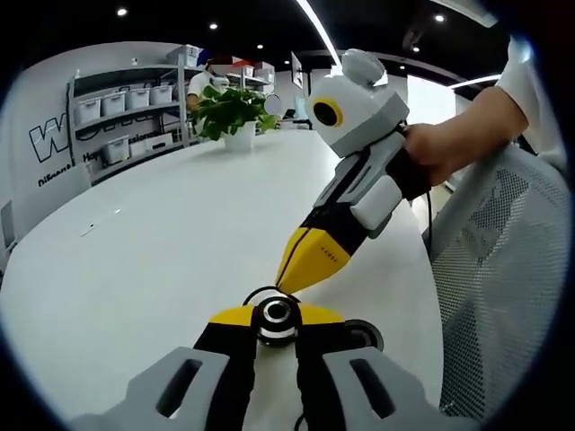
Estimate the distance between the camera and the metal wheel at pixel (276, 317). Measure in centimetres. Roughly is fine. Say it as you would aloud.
Twelve centimetres
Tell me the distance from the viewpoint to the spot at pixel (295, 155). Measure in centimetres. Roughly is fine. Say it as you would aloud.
Sixty-five centimetres
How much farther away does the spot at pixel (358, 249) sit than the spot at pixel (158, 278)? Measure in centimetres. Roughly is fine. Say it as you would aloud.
Four centimetres
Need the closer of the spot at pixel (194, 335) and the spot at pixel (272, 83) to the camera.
The spot at pixel (194, 335)
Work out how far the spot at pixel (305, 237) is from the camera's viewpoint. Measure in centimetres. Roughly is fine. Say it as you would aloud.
Twelve centimetres
